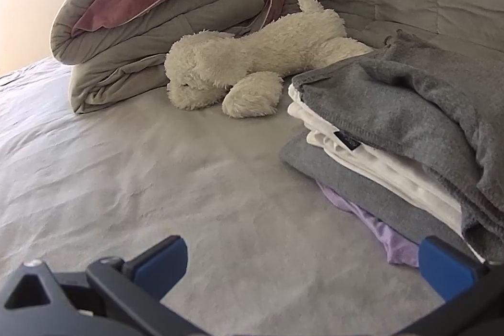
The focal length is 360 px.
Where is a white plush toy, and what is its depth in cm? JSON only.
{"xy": [203, 63], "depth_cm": 47.7}
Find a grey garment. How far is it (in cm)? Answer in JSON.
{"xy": [475, 139], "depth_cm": 19.6}
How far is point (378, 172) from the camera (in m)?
0.267
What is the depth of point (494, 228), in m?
0.160
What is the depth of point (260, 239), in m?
0.294
